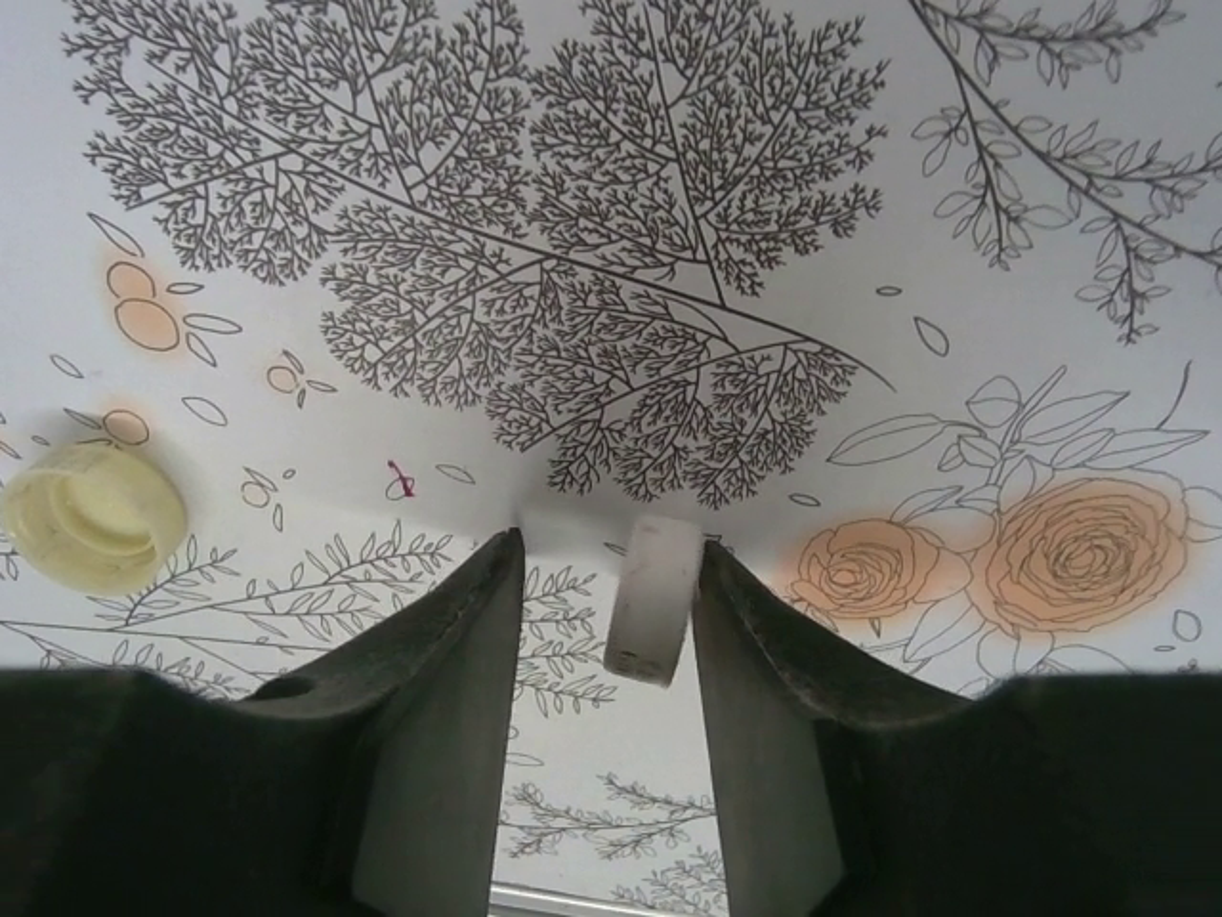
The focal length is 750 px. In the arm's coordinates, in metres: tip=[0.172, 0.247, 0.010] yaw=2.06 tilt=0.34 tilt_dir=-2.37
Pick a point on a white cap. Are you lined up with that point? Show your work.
White cap: pixel (650, 598)
Where the gripper would land: (607, 545)
Gap right in the picture ≈ 0.009 m
Gap up in the picture ≈ 0.002 m
Picture right, in the arm's axes = (cos(yaw), sin(yaw)) = (cos(2.06), sin(2.06)) = (-0.470, 0.883)
Picture up, in the arm's axes = (-sin(yaw), cos(yaw)) = (-0.883, -0.470)
Move = gap right × picture right + gap up × picture up = 0.009 × (-0.470, 0.883) + 0.002 × (-0.883, -0.470) = (-0.006, 0.007) m
Goal = tip + move = (0.172, 0.247) + (-0.006, 0.007) = (0.166, 0.254) m
Length of the move = √((-0.006)² + 0.007²) = 0.009 m
Lined up (within 0.02 m)? 0.009 < 0.02, so yes
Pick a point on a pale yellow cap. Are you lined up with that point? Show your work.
Pale yellow cap: pixel (94, 518)
Where the gripper would land: (607, 545)
Gap right in the picture ≈ -0.107 m
Gap up in the picture ≈ 0.001 m
Picture right, in the arm's axes = (cos(yaw), sin(yaw)) = (cos(2.06), sin(2.06)) = (-0.470, 0.883)
Picture up, in the arm's axes = (-sin(yaw), cos(yaw)) = (-0.883, -0.470)
Move = gap right × picture right + gap up × picture up = -0.107 × (-0.470, 0.883) + 0.001 × (-0.883, -0.470) = (0.049, -0.095) m
Goal = tip + move = (0.172, 0.247) + (0.049, -0.095) = (0.221, 0.152) m
Length of the move = √(0.049² + (-0.095)²) = 0.107 m
Lined up (within 0.02 m)? 0.107 ≥ 0.02, so no
